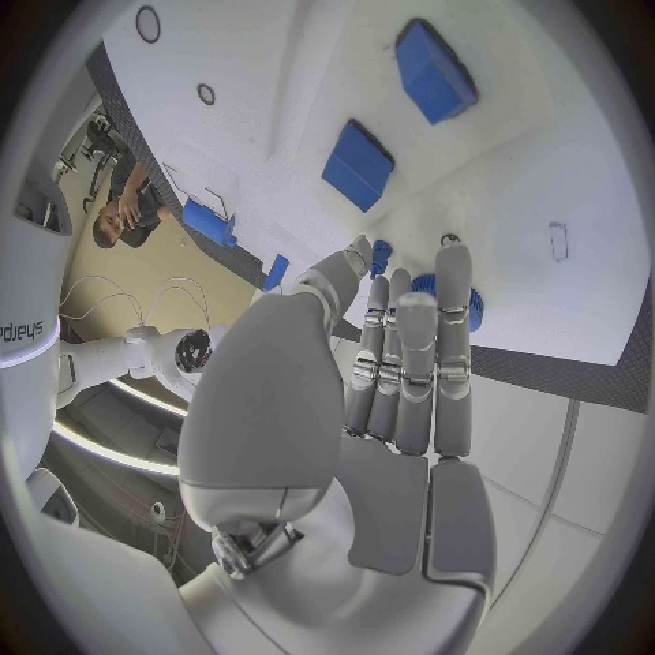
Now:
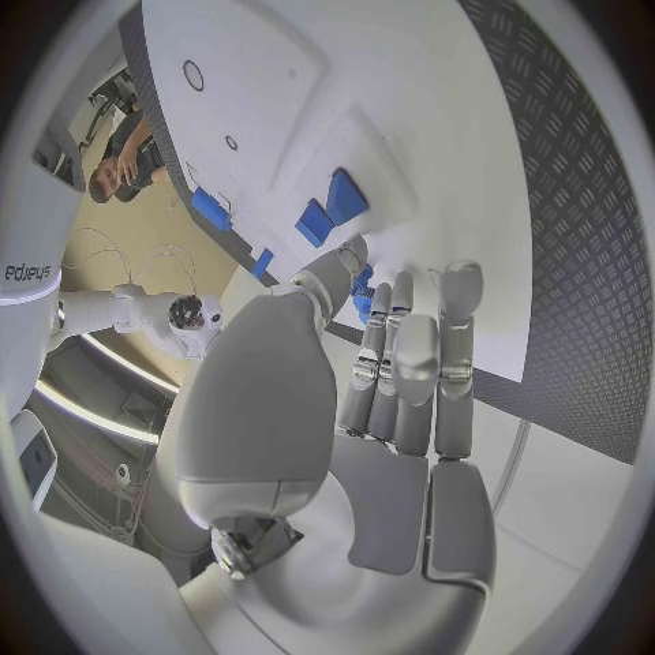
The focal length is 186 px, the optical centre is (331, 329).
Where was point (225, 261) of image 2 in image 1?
[241, 285]
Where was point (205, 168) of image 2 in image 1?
[185, 163]
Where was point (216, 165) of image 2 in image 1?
[199, 156]
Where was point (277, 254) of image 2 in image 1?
[294, 259]
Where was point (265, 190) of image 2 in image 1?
[265, 157]
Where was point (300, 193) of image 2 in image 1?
[326, 127]
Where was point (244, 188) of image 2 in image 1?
[239, 177]
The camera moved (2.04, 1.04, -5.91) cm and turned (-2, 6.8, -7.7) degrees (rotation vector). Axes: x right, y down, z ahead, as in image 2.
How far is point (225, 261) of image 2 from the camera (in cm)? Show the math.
Same point in image 1: (241, 285)
Lens distortion: too large to triangulate
Estimated depth ≈ 143.7 cm
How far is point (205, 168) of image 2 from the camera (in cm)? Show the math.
Same point in image 1: (185, 163)
Lens distortion: too large to triangulate
Estimated depth ≈ 13.9 cm
